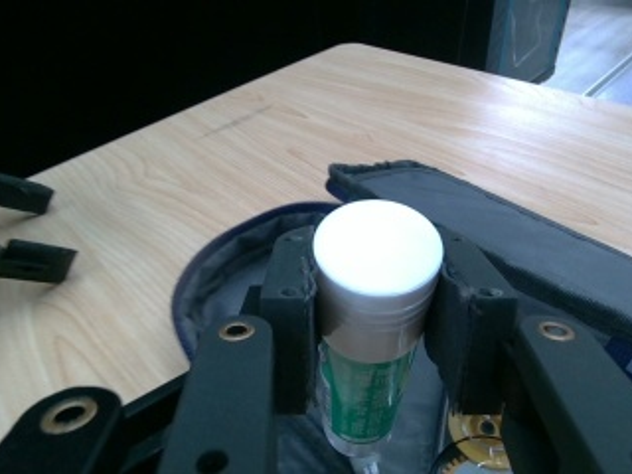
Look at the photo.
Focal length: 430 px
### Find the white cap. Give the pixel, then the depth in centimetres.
(376,249), 8.7 cm

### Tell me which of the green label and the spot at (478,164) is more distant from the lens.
the spot at (478,164)

